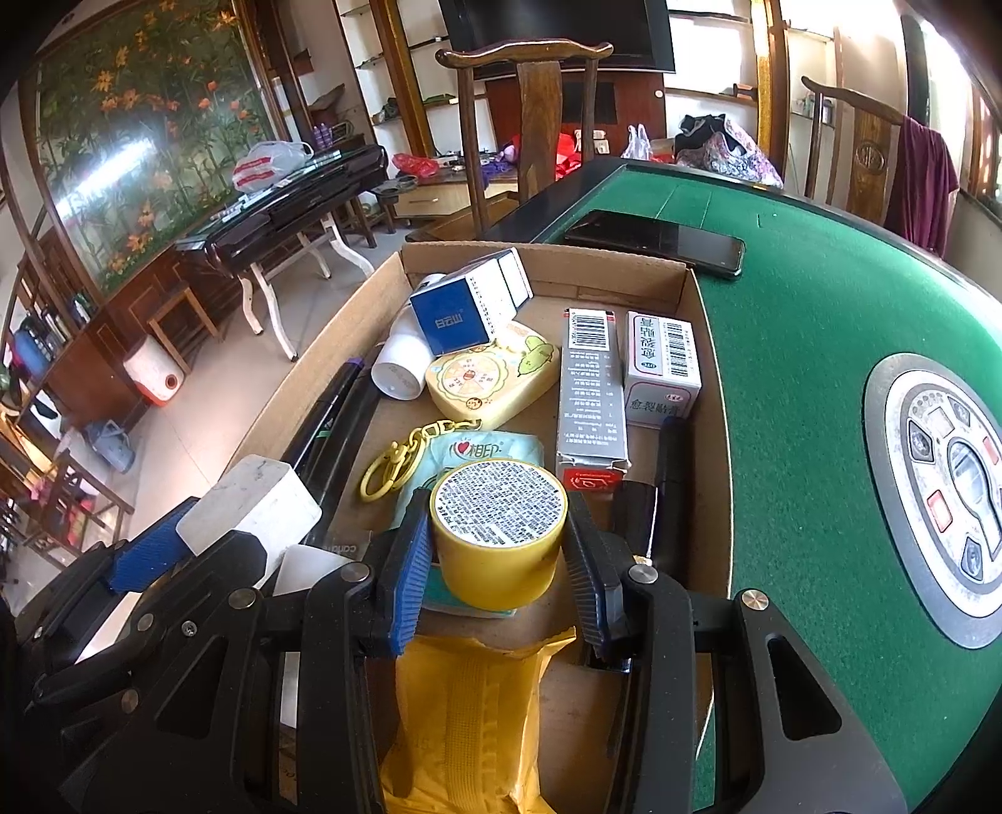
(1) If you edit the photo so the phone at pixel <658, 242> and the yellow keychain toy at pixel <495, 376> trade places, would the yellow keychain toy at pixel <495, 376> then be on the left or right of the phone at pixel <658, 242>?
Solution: right
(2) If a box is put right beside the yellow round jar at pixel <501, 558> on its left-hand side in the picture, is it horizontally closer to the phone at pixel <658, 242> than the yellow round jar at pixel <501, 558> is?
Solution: no
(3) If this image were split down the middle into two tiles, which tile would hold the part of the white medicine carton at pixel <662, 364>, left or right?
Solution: right
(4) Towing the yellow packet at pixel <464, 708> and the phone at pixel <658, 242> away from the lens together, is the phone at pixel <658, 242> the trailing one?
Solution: no
